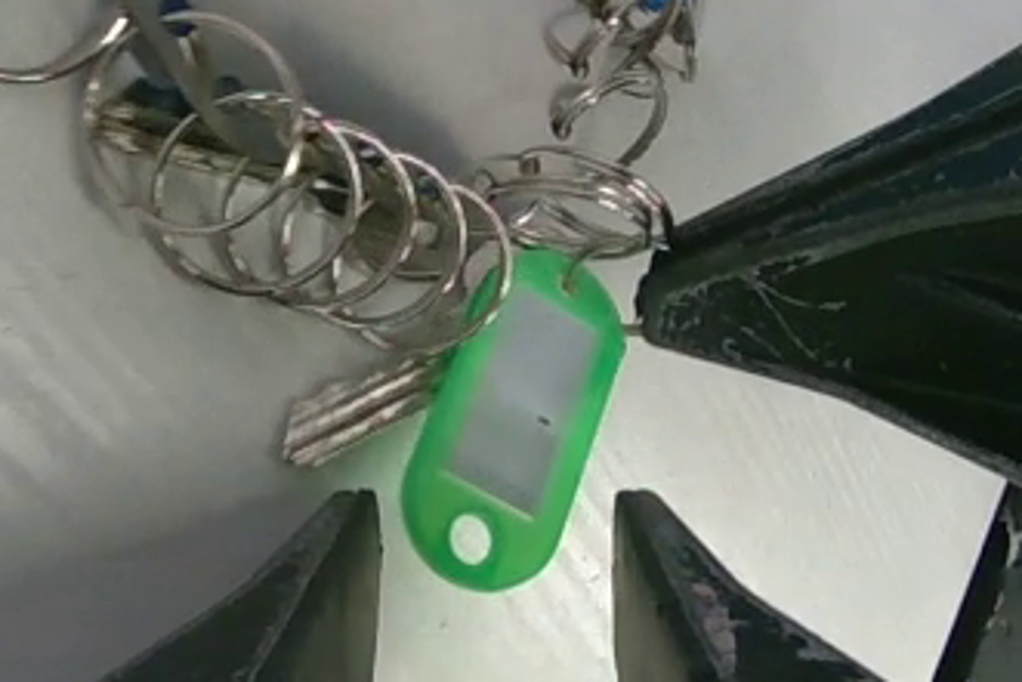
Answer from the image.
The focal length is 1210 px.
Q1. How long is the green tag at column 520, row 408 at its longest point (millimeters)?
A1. It's 44 mm long.

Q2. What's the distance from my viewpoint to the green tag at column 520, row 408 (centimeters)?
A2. Looks like 15.3 cm.

